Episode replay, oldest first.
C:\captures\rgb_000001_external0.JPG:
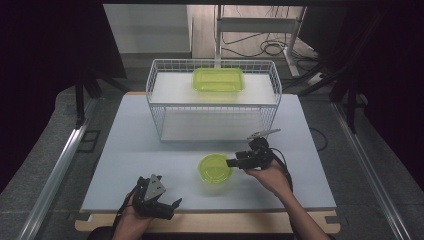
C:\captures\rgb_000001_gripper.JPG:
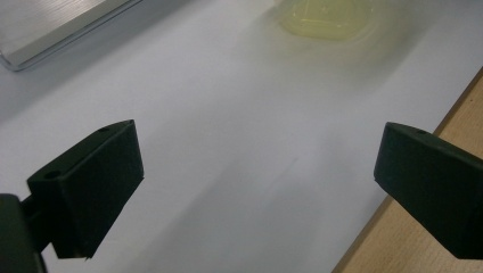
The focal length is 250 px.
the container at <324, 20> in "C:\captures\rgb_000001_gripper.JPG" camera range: 191 mm
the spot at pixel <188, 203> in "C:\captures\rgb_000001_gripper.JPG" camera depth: 128 mm
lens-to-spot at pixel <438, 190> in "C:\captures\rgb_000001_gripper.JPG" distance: 66 mm
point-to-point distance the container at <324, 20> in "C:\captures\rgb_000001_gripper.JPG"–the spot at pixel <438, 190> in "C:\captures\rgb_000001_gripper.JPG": 163 mm
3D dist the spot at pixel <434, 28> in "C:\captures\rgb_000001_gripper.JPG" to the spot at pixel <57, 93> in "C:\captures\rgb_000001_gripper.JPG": 275 mm
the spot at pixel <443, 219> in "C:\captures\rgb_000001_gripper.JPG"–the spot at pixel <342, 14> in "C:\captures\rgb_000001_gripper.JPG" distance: 175 mm
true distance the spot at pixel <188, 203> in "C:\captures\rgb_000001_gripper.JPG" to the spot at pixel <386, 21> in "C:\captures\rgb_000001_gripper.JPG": 190 mm
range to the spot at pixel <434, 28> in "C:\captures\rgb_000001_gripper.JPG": 175 mm
